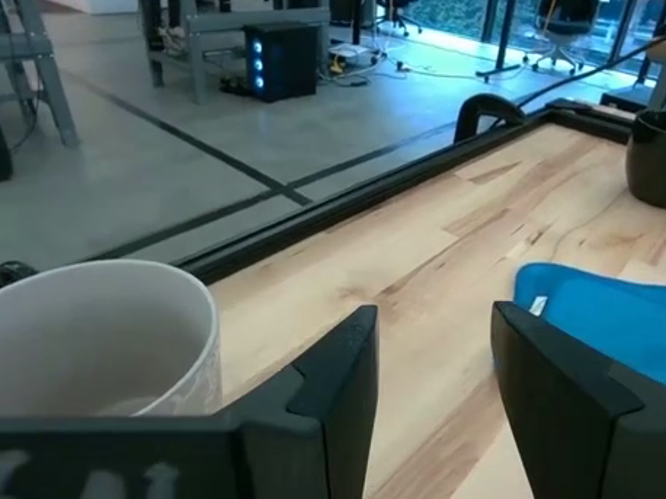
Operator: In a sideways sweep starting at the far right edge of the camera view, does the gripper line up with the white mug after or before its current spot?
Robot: After.
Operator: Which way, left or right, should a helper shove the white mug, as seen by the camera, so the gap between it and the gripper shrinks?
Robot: Right.
